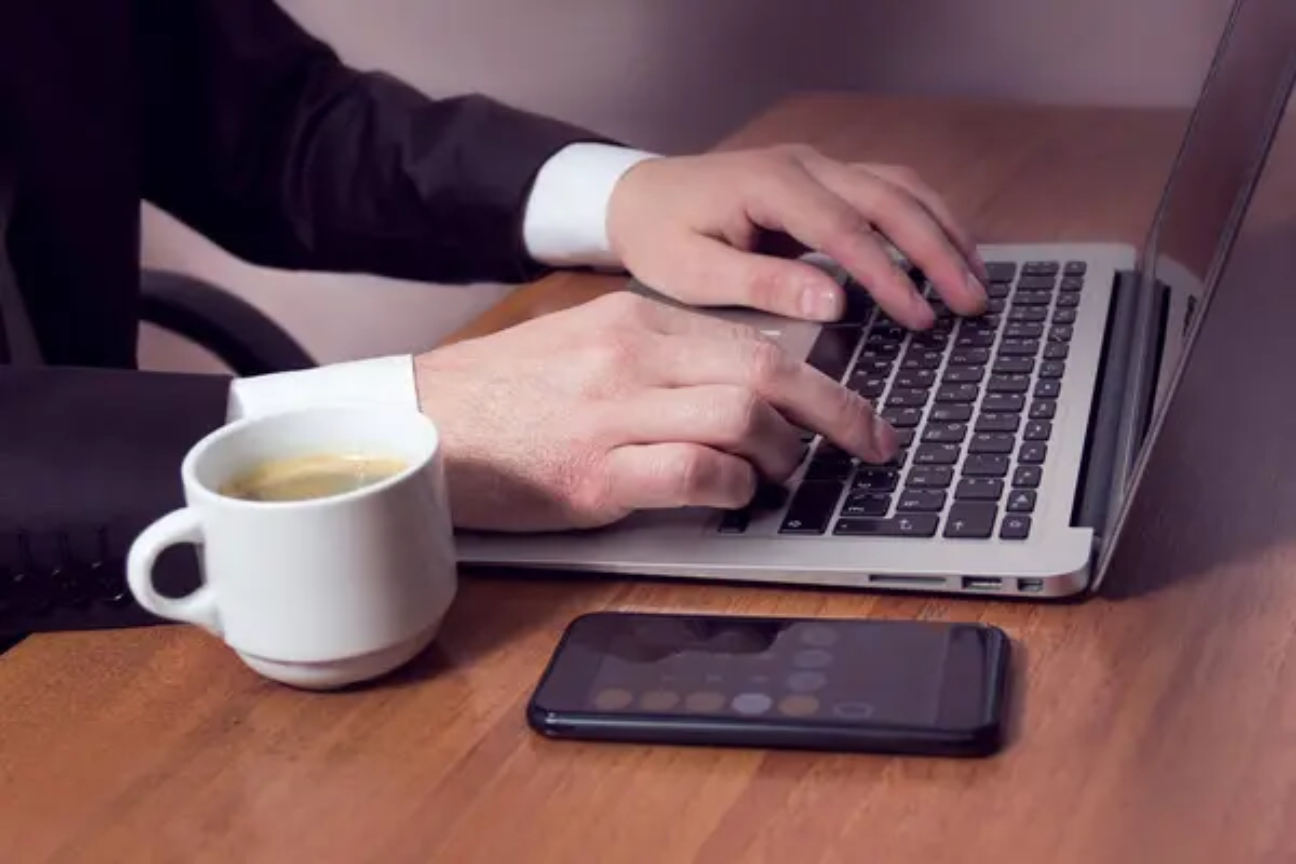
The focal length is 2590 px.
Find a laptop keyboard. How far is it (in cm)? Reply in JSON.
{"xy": [945, 413], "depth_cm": 90.1}
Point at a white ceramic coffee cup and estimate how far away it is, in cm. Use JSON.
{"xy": [314, 549], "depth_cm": 74.9}
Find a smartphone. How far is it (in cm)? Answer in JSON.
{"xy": [778, 685], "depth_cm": 75.2}
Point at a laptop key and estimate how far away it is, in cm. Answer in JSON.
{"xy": [888, 525], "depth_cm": 81.7}
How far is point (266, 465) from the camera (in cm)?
79.9
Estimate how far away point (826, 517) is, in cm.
82.7
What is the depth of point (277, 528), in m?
0.745
